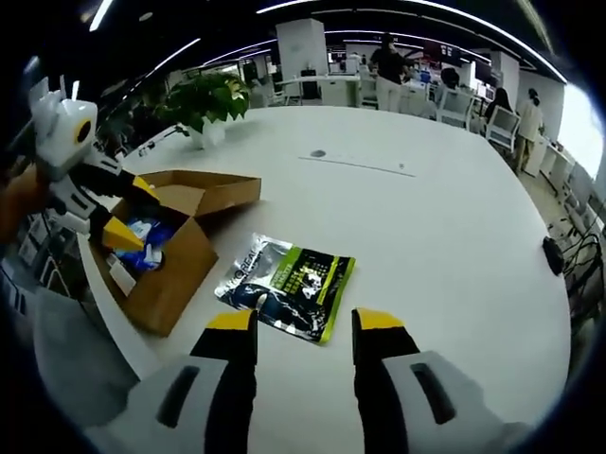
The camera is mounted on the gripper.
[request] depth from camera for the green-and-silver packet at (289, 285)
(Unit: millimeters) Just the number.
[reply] 244
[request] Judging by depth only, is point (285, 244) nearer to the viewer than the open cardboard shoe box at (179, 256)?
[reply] Nope
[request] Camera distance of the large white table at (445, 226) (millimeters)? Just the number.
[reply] 282
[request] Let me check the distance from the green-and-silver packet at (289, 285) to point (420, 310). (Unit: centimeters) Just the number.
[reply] 17.1
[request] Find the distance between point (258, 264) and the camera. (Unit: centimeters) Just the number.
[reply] 27.2
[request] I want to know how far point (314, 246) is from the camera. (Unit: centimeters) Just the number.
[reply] 28.9
